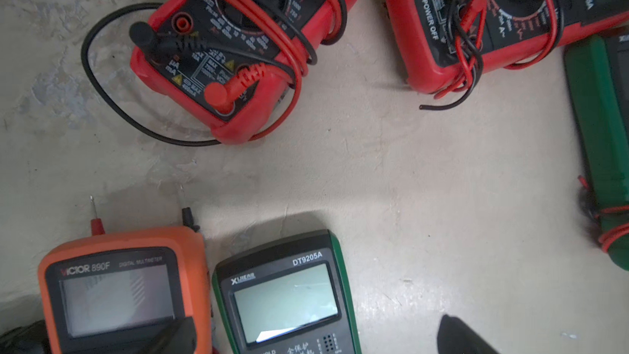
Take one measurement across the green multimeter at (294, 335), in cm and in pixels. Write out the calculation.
Physical size ≈ 8.0 cm
Edge pixels: (232, 349), (355, 323)
Size in pixels = √((355 − 232)² + (349 − 323)²) = 126 px
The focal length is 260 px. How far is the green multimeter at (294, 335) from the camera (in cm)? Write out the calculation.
Depth = focal length × physical size / size in pixels = 260 × 8.0 / 126 = 16.5 cm
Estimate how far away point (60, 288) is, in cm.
13.6
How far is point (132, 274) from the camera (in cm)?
14.0
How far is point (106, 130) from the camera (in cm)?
17.5
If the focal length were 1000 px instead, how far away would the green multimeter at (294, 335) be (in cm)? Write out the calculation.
Depth = focal length × physical size / size in pixels = 1000 × 8.0 / 126 = 63.5 cm
